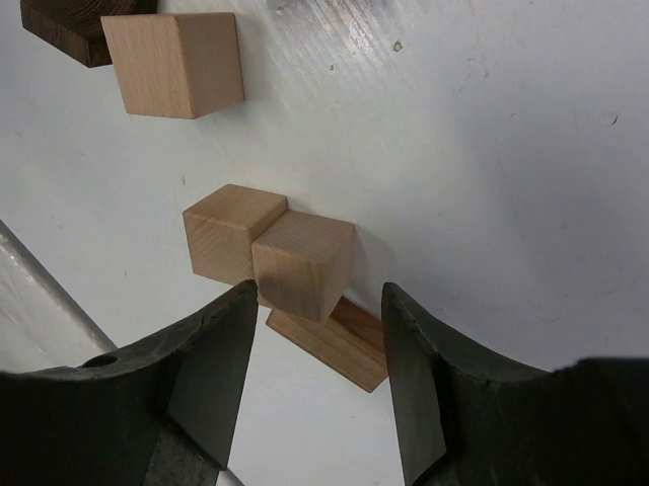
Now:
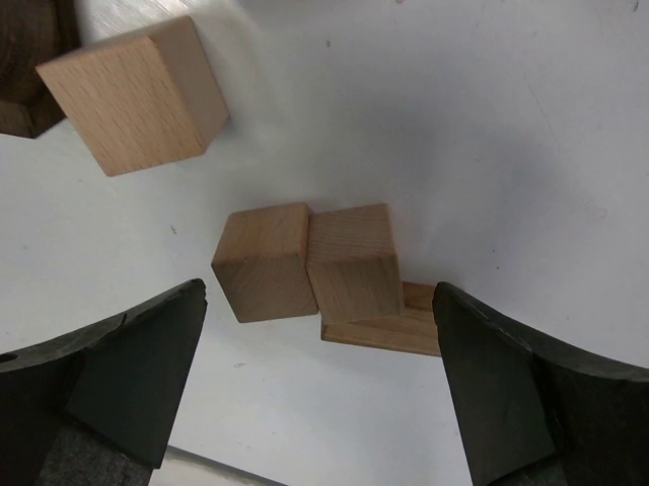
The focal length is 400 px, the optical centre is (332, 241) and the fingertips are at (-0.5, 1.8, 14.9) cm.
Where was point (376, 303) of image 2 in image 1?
[301, 303]
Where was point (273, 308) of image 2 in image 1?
[219, 270]
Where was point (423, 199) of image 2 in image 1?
[384, 233]
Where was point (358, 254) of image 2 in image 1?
[295, 252]
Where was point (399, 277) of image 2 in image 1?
[333, 290]
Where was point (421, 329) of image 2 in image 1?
[349, 352]
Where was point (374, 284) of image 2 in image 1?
[301, 283]
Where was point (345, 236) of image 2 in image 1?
[298, 235]
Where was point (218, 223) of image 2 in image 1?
[217, 188]
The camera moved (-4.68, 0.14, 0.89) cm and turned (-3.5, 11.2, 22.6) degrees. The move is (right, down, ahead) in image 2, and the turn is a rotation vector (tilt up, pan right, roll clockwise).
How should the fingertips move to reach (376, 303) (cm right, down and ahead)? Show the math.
Same point in image 1: (301, 303)
Lens distortion: small
With the camera's turn undone = (301, 303) rotated by (3.5, -11.2, -22.6) degrees = (245, 303)
Shift in x = 245 - 376 = -131 px
Pixels from centre = 245 - 332 = -87 px
Depth = (focal length * move right - pixels from centre * move ahead) / shift = (400 * (-4.68) - (-87) * 0.89) / (-131) = (-1872 - (-77.43)) / (-131) = -1794.57 / (-131) = 13.7 cm
Right of the camera = (x - centre x) * depth / focal length = (376 - 332) * 13.7 / 400 = 1.5 cm
Down from the camera = (y - centre y) * depth / focal length = (303 - 241) * 13.7 / 400 = 2.1 cm
Offset = (right, down, depth) - fingertips = (1.5, 2.1, 13.7) - (-0.5, 1.8, 14.9) = (2.0, 0.3, -1.2) cm
Between the fingers? maybe
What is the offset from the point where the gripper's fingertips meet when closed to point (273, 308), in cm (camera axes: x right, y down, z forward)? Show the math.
Same point in image 1: (219, 270)
Lens distortion: small
With the camera's turn undone = (219, 270) rotated by (3.5, -11.2, -22.6) degrees = (149, 307)
Shift in x = 149 - 273 = -124 px
Pixels from centre = 149 - 332 = -183 px
Depth = (focal length * move right - pixels from centre * move ahead) / shift = (400 * (-4.68) - (-183) * 0.89) / (-124) = (-1872 - (-162.87)) / (-124) = -1709.13 / (-124) = 13.8 cm
Right of the camera = (x - centre x) * depth / focal length = (273 - 332) * 13.8 / 400 = -2.0 cm
Down from the camera = (y - centre y) * depth / focal length = (308 - 241) * 13.8 / 400 = 2.3 cm
Offset = (right, down, depth) - fingertips = (-2.0, 2.3, 13.8) - (-0.5, 1.8, 14.9) = (-1.5, 0.5, -1.1) cm
Between the fingers? yes
